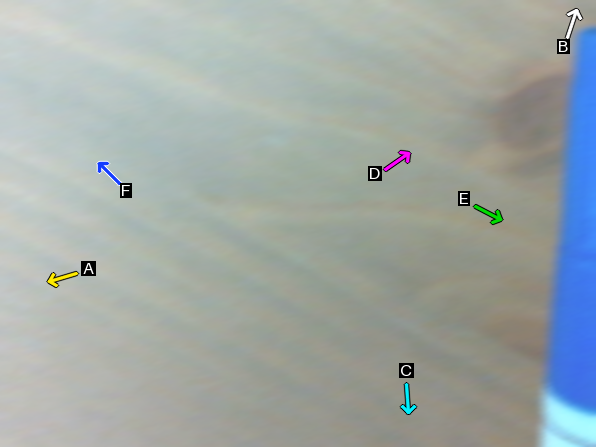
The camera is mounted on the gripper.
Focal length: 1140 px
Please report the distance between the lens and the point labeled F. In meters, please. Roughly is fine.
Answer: 0.14 m from the camera.
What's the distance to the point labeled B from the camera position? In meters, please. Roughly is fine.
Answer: About 0.14 m from the camera.
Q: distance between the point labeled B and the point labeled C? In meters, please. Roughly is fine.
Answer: Approximately 0.06 m.
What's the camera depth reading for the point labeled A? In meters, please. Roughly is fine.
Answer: Estimated at 0.15 m.
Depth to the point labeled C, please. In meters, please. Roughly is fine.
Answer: Estimated at 0.15 m.
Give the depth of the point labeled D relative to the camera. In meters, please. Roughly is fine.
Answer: Around 0.14 m.
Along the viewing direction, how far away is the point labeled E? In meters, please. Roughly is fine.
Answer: I'd say 0.15 m.
